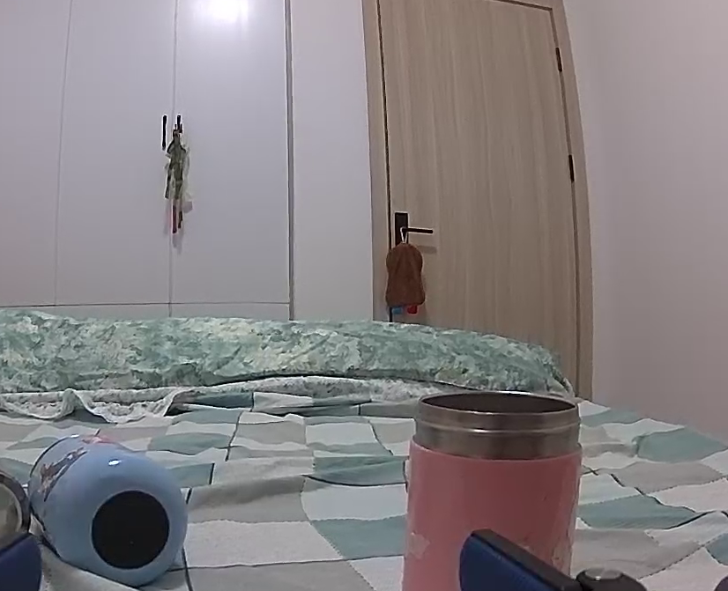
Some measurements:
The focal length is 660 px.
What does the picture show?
A bedroom seen from a bed, with an open pink metal-rimmed container and a light blue one lying on its side on a checked sheet.
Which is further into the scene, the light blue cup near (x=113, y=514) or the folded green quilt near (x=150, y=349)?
The folded green quilt.
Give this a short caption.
Pink and blue containers on a bed
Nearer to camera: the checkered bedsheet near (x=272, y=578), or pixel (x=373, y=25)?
The checkered bedsheet near (x=272, y=578).
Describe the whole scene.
An upright pink container with a bare metal rim and a blue container on its side rest on a green, white and grey checked sheet, with parts of a gripper at the bottom edge. A green patterned quilt lies across the far side of the bed. Behind it are white cupboard doors and a light wooden door with a brown item hanging from its black handle.
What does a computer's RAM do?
Temporarily holds data in use
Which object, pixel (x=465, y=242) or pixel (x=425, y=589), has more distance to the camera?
Pixel (x=465, y=242).
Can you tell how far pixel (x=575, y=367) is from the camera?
263.4 cm.
